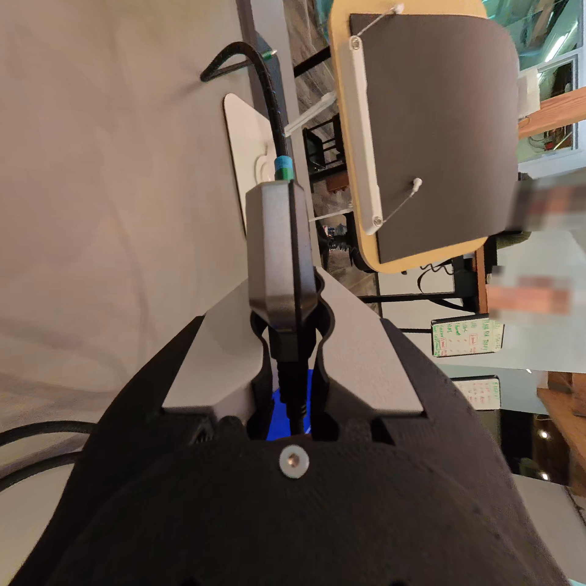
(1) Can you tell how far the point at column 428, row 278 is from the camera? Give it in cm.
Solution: 346.7
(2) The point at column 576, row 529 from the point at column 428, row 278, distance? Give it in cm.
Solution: 563.5
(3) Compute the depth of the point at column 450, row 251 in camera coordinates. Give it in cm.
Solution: 37.3
